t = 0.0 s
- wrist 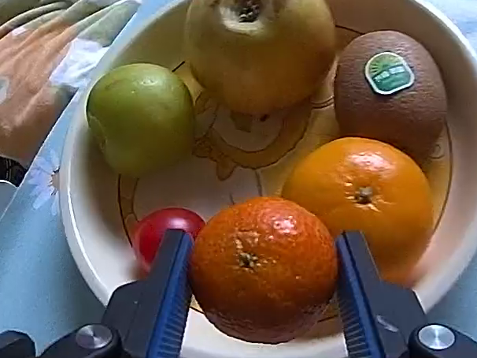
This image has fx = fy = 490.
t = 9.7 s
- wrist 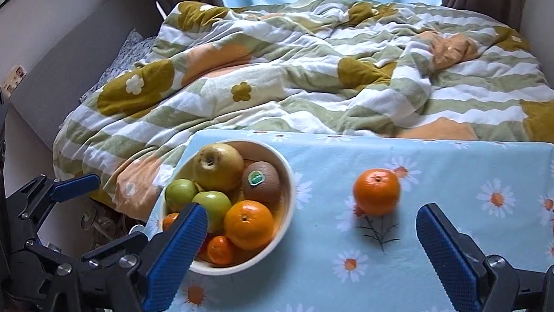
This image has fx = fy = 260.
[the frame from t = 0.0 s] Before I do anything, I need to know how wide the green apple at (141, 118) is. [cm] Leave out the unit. 4.7
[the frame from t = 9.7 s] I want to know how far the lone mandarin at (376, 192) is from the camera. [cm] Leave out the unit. 28.0
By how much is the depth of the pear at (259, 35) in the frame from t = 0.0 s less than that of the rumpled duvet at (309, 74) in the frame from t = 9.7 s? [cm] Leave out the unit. 56.5
